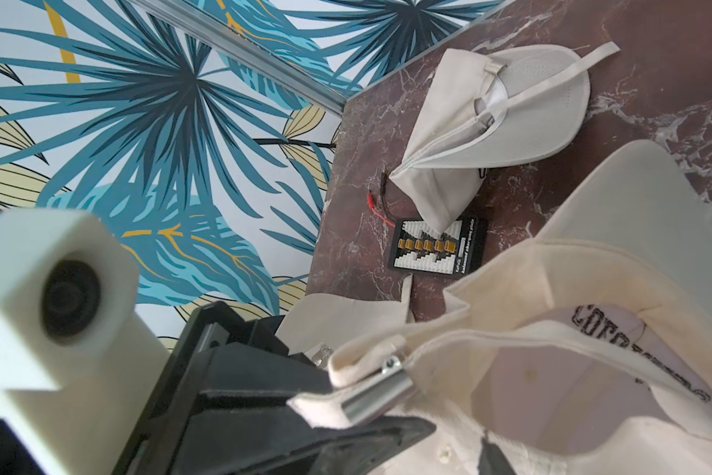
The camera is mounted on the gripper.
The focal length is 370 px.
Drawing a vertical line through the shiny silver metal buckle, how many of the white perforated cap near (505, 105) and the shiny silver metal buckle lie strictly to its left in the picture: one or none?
none
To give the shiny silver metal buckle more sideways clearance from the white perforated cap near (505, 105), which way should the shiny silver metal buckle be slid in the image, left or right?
left
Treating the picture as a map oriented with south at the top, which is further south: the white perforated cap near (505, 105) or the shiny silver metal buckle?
the white perforated cap
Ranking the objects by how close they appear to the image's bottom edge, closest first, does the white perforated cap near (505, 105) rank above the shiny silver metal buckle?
no
